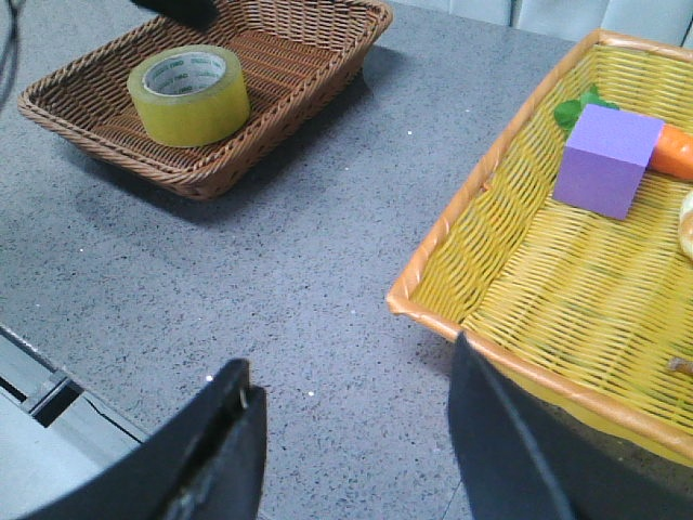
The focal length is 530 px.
> Please identify whether the tape or the yellow basket @ x=571, y=297 is farther from the gripper's fingertips.
the tape
> Relative position in the image: is the carrot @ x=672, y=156 right or left of the tape?
right
> Consider the tape. Is the purple block @ x=610, y=145 to its right or its left in the image?
right
> The yellow basket @ x=571, y=297 doesn't move. Which direction in the frame, up or down, does the carrot have to travel to reach it?
down
> The purple block @ x=610, y=145 remains still. In the picture, must the yellow basket @ x=571, y=297 travel down or up to get to it?
up
